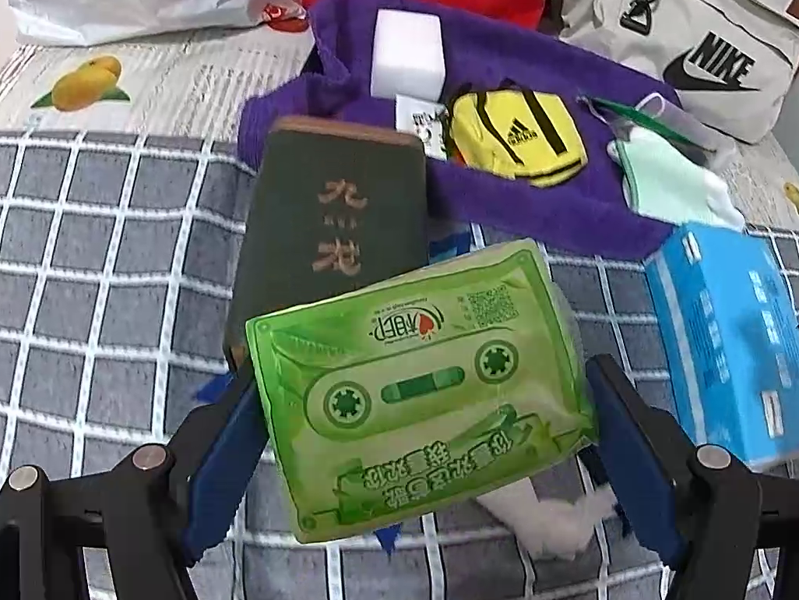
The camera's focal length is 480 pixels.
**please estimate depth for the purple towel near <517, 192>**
Around 27.1 cm.

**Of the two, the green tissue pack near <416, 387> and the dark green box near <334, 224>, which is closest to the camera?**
That would be the green tissue pack.

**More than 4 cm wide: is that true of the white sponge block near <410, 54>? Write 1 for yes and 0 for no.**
1

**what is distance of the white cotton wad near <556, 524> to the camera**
I'd say 17.8 cm.

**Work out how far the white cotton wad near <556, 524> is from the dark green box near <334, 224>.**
Just about 16.3 cm.

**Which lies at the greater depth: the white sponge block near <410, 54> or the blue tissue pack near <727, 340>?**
The white sponge block is the more distant one.

